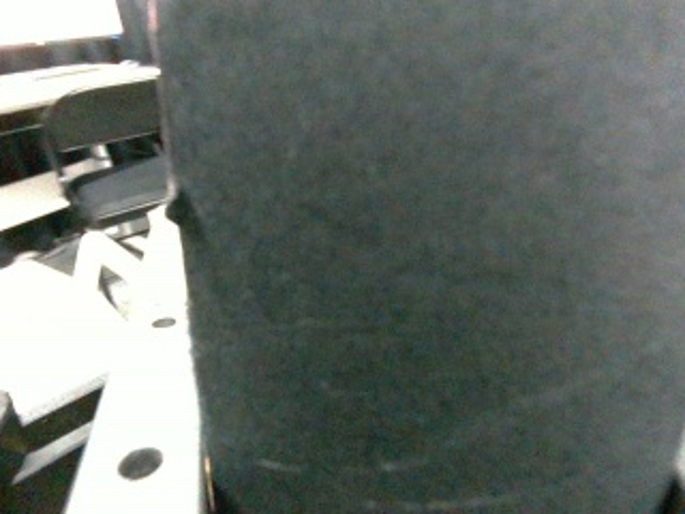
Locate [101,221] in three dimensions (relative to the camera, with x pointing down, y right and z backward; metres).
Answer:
(-0.112, -0.763, -1.467)

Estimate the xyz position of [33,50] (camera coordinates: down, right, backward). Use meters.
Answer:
(-0.774, -1.159, -1.726)

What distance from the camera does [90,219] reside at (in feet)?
4.827

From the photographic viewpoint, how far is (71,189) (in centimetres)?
156.5

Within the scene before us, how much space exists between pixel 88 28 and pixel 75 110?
2.926 ft

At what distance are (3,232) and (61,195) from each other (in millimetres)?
368

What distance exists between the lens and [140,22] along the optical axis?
2.021 m

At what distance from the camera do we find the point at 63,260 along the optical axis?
1955 millimetres

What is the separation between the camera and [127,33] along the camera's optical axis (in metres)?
1.997

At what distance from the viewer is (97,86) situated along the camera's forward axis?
1288mm

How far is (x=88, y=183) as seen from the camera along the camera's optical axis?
5.391 feet

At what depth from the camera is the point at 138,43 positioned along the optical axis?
2.042 metres

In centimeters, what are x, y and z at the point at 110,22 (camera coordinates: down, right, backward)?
(-99.2, -98.3, -195.0)

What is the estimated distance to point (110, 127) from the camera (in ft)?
4.381
